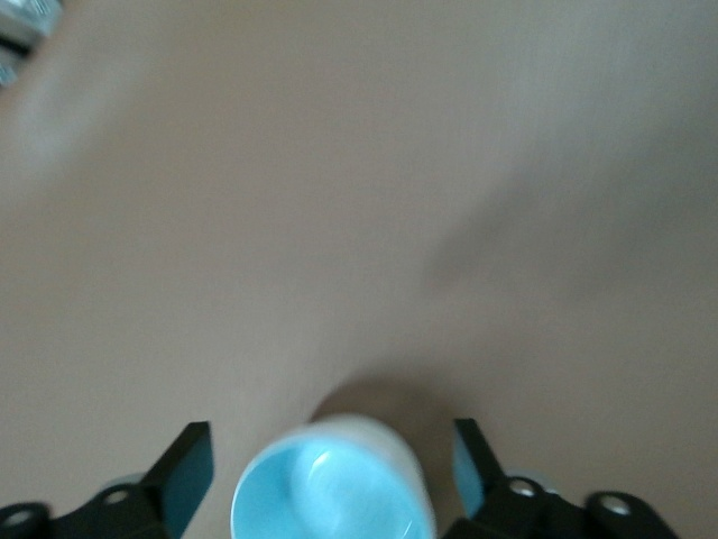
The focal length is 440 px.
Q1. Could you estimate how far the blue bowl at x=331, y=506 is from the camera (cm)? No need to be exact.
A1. 27cm

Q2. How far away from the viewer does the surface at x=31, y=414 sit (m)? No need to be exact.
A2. 0.35m

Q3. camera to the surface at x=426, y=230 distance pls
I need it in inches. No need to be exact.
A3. 11in

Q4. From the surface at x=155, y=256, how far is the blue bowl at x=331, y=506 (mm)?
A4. 209mm

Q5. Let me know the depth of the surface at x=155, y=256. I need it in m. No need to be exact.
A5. 0.31m

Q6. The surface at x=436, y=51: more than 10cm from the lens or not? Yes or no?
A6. Yes

